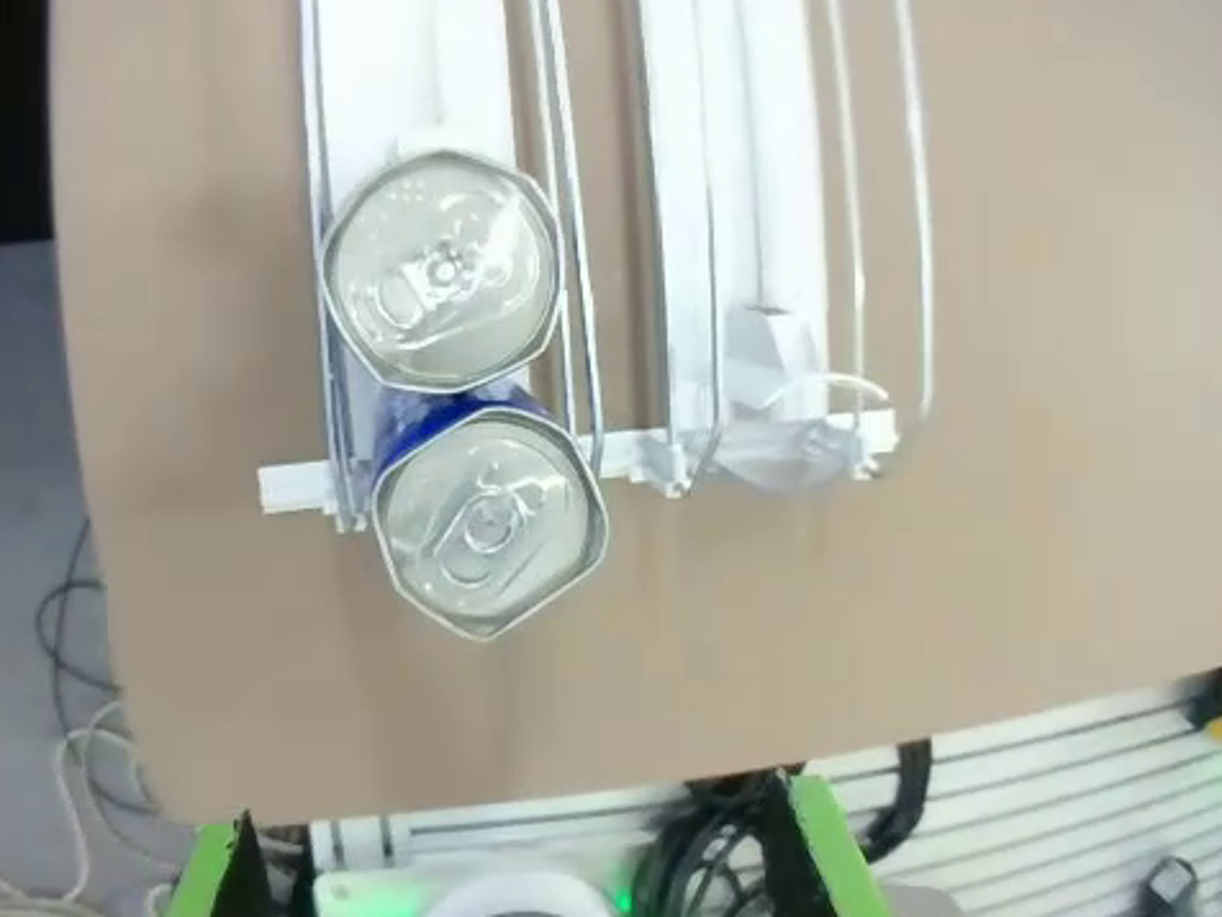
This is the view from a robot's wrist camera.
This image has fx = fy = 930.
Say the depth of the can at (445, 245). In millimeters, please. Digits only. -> 184
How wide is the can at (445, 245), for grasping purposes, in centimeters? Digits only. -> 4.9
